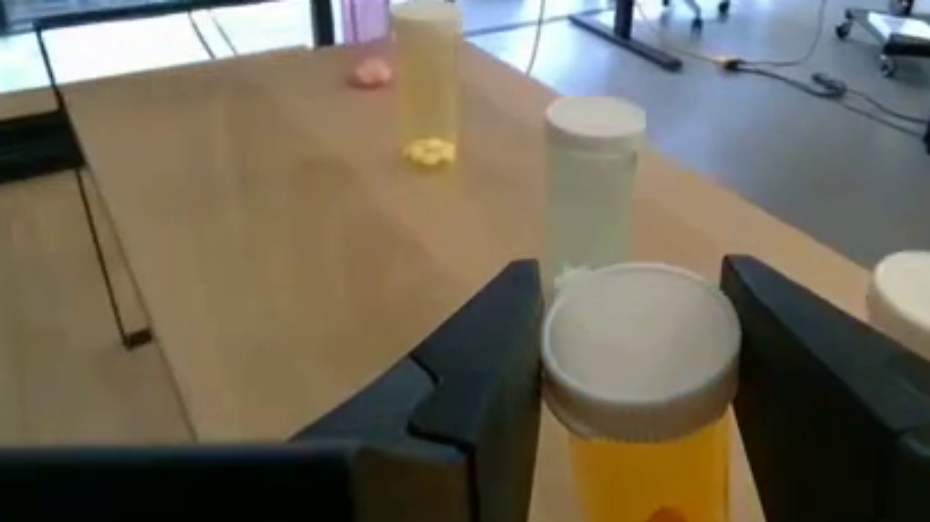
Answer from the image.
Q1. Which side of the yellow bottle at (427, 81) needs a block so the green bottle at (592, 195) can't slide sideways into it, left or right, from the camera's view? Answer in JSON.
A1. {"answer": "right"}

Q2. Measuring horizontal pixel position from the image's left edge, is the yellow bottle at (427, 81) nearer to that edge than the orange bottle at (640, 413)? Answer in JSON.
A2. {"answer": "yes"}

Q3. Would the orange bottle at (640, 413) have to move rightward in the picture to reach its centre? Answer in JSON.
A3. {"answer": "no"}

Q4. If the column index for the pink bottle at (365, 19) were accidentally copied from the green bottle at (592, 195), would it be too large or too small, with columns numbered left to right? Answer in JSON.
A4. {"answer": "too large"}

